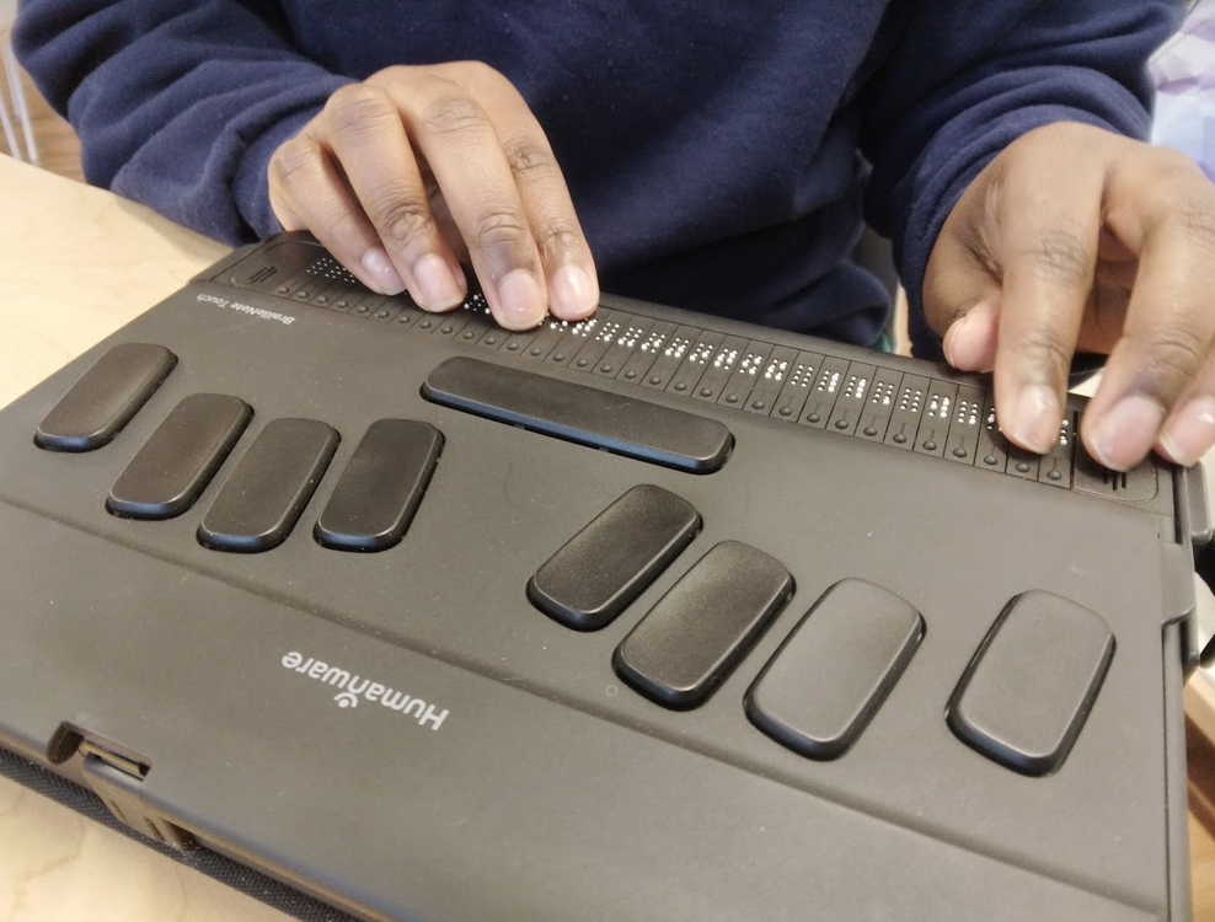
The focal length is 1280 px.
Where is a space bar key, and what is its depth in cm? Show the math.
Location: (582, 413)
Edges: (429, 376), (729, 450)
Size in pixels = sqrt((729 - 429)^2 + (450 - 376)^2) = 309 px
Real size: about 7.3 cm
Depth = focal length * real size / size in pixels = 1280 * 7.3 / 309 = 30.2 cm
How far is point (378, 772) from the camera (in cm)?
23.5
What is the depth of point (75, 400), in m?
0.303
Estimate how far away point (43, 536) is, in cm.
27.7
